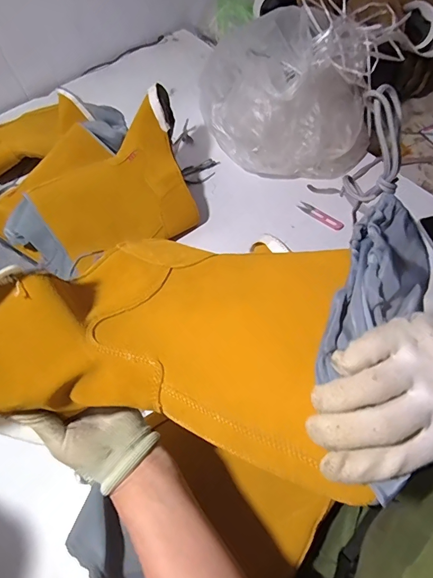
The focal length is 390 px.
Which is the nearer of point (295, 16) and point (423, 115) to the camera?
point (295, 16)

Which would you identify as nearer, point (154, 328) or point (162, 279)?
point (154, 328)

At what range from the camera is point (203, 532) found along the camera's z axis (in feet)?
1.071

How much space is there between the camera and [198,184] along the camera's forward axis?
88.3cm

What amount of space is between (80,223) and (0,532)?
19.43 inches

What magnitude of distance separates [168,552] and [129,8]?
148.2cm

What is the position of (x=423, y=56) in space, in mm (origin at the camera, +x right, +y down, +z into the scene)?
(491, -551, 919)

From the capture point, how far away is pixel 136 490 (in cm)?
33.6

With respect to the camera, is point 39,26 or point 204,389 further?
point 39,26

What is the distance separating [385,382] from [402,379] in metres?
0.012

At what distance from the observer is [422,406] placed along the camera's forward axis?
0.729ft

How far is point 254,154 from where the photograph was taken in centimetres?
80.2

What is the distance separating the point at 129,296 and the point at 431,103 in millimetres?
1074

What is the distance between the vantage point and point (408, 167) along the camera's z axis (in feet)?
3.025

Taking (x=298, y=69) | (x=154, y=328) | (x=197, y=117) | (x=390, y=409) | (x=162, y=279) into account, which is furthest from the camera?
(x=197, y=117)

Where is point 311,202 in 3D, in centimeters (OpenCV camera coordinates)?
(20.2, -18.3, 83.3)

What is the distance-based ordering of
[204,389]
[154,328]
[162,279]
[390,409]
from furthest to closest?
[162,279] > [154,328] > [204,389] > [390,409]

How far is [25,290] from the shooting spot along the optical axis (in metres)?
0.292

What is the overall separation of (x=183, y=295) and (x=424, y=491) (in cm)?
24.4

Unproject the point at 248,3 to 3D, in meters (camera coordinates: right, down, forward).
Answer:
(0.094, -0.846, 1.143)

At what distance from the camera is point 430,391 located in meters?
0.224

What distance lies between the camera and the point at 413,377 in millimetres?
225

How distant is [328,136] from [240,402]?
70.3 cm
